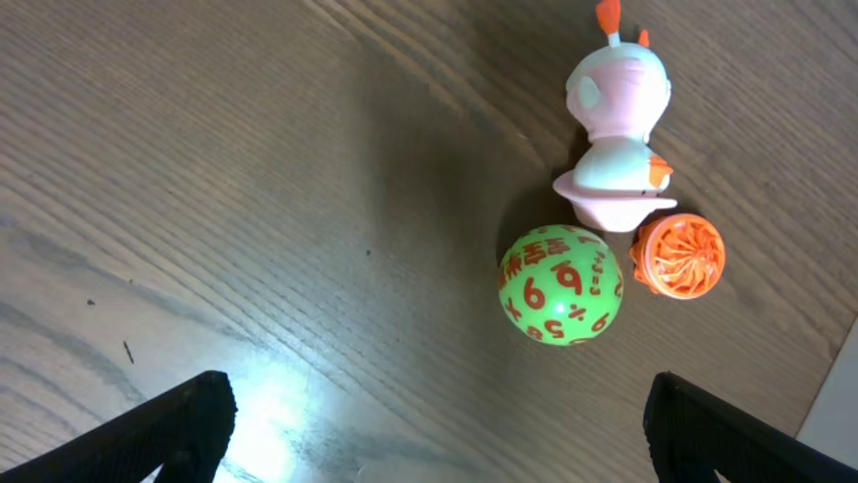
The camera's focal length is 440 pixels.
1. What's the fingertip-to-target distance if the target is the green ball at (x=561, y=274) in millimeters? Number only.
133
2. how far do I still have to push forward to be even with the orange disc at (x=677, y=252)
Give it in millimeters. Number only.
161
3. Compared with the jaws, is the pink-and-white duck-like toy at (x=618, y=85) on the left or the right?
right
4. Should the end effector go left or right so it's aligned with the orange disc at (x=677, y=252)?
right
5. In the direction the gripper is pointing, how far off is the pink-and-white duck-like toy at (x=618, y=85) in millimeters? Number only.
177
